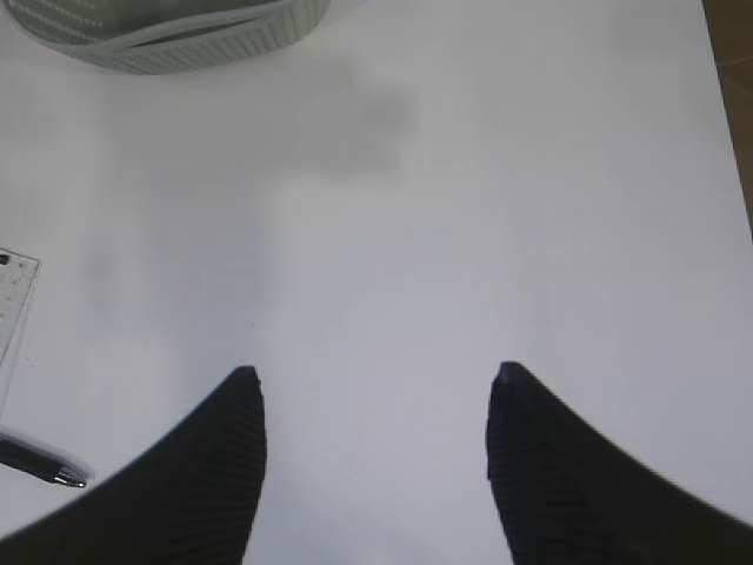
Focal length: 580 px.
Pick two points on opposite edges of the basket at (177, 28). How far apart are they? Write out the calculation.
Physical size ≈ 12.2 cm
Opposite edges: (34, 37), (304, 37)
Size in the image = 304 − 34 = 270 px
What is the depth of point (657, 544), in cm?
6.2
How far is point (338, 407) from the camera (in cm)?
34.0
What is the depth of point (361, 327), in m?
0.34
